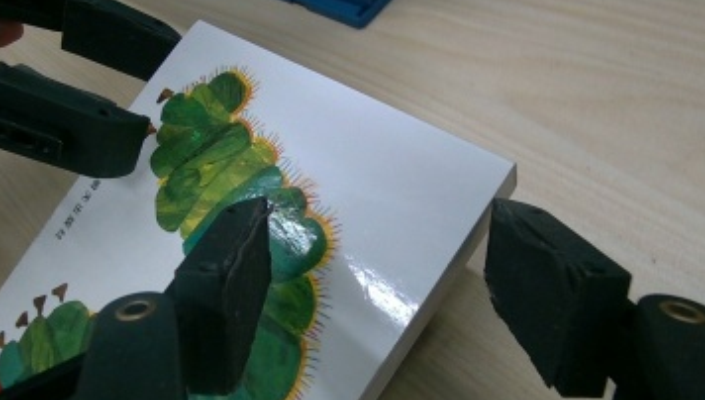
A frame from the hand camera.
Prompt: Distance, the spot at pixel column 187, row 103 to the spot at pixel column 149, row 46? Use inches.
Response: 1.7 inches

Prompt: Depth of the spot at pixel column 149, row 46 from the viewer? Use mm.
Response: 160 millimeters

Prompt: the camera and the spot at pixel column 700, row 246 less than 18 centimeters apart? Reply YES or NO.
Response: YES

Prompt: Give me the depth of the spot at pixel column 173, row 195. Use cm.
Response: 12.0 centimeters

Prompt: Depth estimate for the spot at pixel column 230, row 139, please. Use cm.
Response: 12.0 centimeters

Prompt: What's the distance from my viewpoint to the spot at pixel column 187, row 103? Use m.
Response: 0.137 meters

